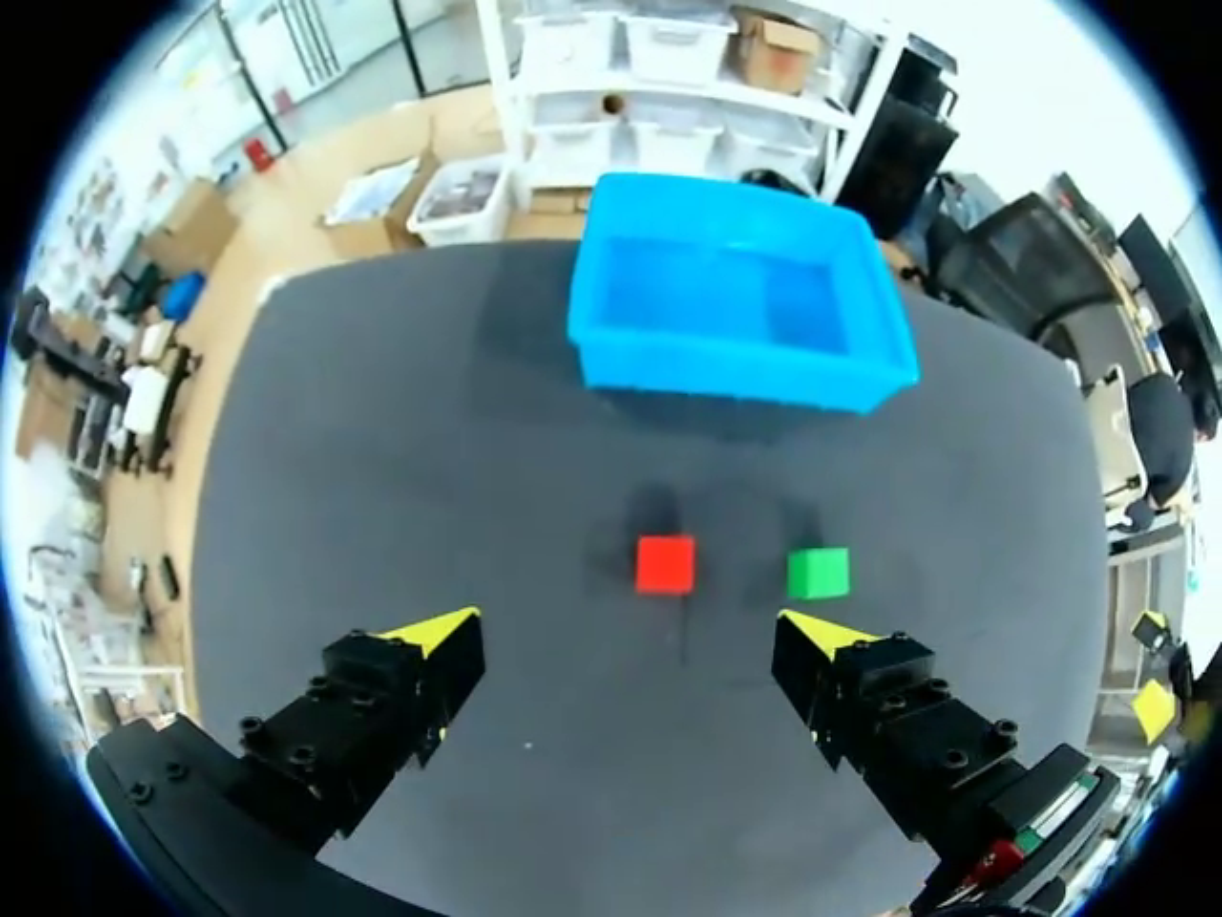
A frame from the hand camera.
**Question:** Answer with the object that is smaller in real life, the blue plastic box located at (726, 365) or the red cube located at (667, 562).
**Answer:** the red cube

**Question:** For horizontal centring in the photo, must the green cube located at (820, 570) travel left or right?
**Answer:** left

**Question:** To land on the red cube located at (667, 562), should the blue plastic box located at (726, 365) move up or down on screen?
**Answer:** down

